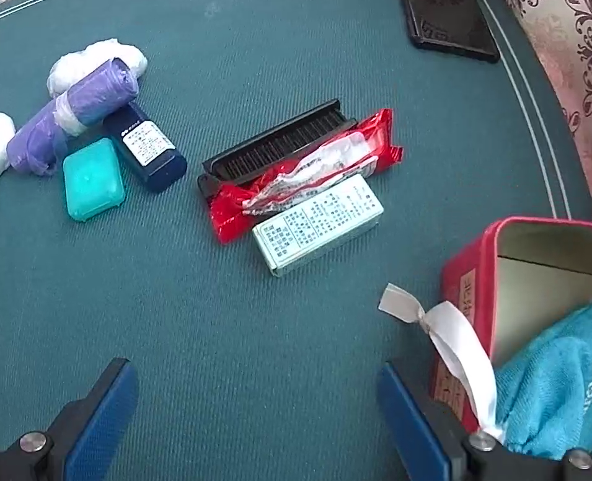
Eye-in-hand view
1. Camera distance of the red box? A rough figure will do.
0.16 metres
2. Is the gap between the camera and the blue cloth smaller than 0.055 metres? True or false?
false
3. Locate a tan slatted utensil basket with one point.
I don't see any tan slatted utensil basket in this image.
4. Is a white ribbon in the frame? True or false?
true
